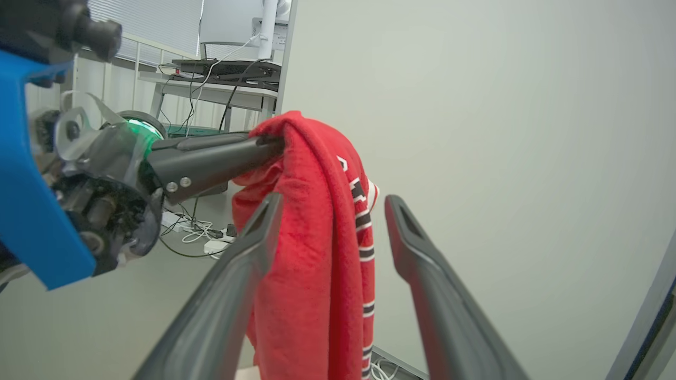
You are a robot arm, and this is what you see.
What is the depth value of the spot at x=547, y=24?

~48.5 centimetres

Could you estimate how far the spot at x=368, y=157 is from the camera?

~70.4 centimetres

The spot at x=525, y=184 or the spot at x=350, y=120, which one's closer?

the spot at x=525, y=184

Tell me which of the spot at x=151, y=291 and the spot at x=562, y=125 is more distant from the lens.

the spot at x=151, y=291

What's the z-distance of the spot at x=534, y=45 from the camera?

~50.1 centimetres

